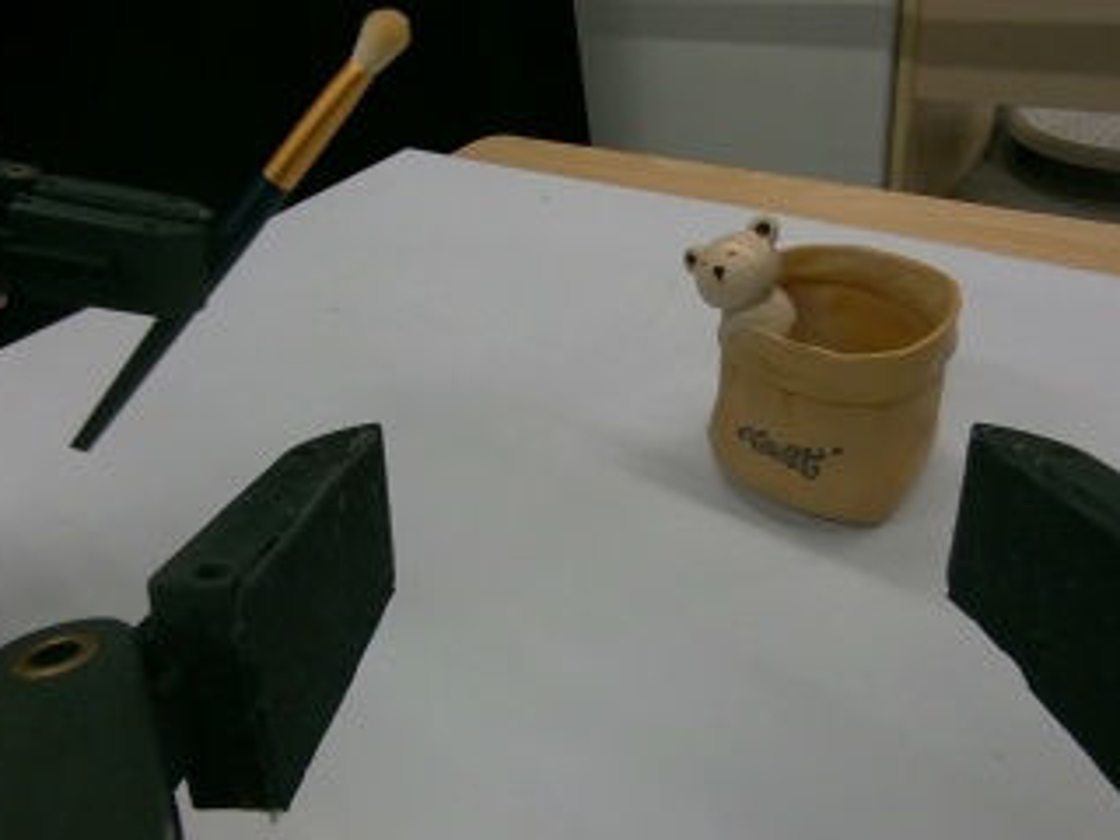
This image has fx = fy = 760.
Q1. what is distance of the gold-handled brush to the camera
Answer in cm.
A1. 16.9 centimetres

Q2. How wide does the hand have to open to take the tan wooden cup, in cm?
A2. 7.2 centimetres

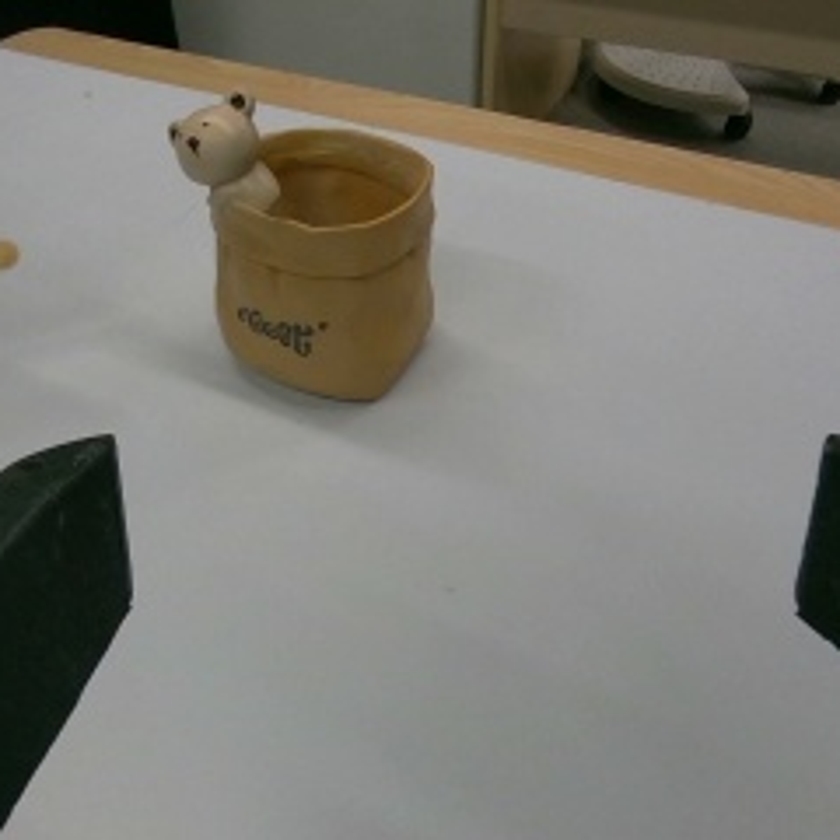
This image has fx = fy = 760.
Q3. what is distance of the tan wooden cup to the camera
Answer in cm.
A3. 24.2 centimetres

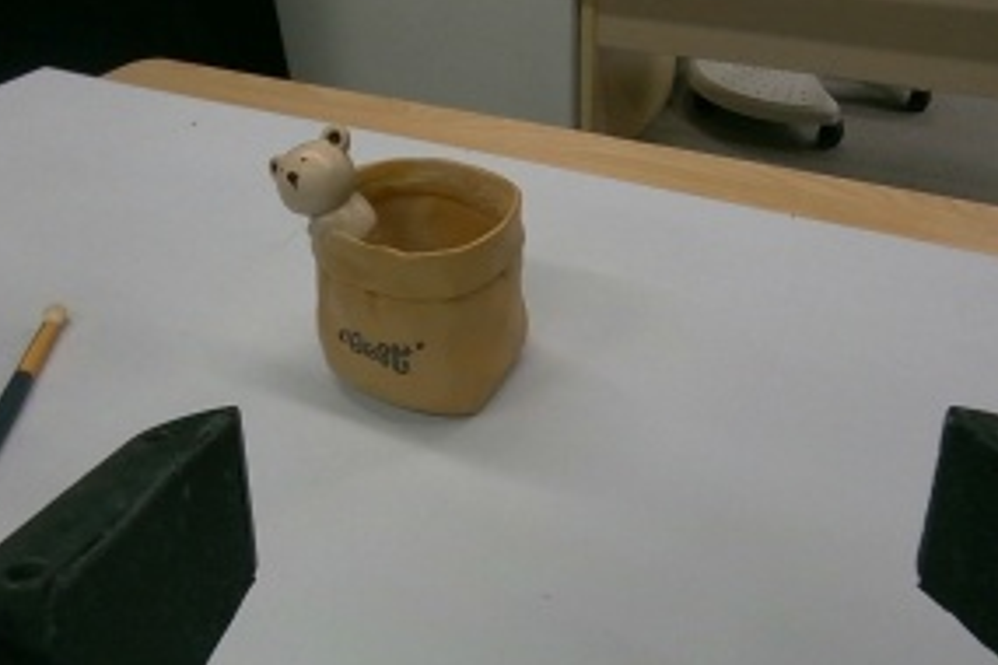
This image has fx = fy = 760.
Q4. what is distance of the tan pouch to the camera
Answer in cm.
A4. 26.5 centimetres

